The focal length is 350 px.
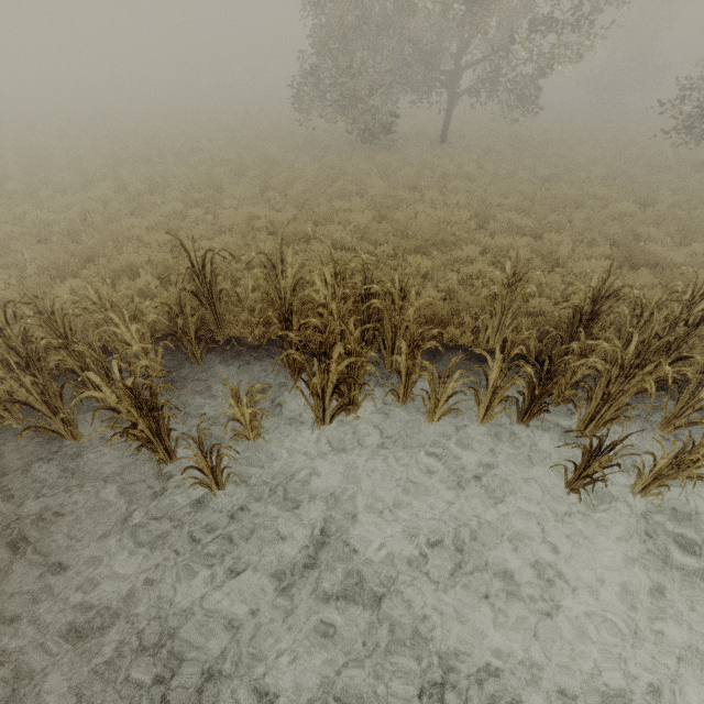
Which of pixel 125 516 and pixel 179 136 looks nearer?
pixel 125 516

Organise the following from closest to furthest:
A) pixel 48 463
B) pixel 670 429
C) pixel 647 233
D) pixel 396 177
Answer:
1. pixel 48 463
2. pixel 670 429
3. pixel 647 233
4. pixel 396 177

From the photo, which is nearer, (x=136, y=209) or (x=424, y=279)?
(x=424, y=279)

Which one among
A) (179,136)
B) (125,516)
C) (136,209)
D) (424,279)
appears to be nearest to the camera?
(125,516)

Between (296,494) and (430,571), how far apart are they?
1728mm

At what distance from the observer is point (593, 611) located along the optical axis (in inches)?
138

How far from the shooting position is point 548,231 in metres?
9.15

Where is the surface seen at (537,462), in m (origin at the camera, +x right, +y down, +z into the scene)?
(2.47, 1.48, 4.70)

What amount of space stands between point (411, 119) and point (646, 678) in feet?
114

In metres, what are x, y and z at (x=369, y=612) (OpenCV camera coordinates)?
(0.17, 2.54, 3.44)

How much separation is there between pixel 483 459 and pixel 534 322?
294 cm

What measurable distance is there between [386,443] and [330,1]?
20943 mm

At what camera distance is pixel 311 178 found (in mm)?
13984

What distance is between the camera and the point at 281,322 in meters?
4.66

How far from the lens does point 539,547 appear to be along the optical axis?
3924mm

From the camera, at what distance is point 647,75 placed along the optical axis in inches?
1368

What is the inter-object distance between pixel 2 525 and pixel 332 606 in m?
3.79

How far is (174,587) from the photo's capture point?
3543 millimetres

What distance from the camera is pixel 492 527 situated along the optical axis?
408cm

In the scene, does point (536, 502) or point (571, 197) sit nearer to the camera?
point (536, 502)

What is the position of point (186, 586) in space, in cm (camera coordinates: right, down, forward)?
(-167, 237, 356)

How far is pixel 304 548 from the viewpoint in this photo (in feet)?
12.7
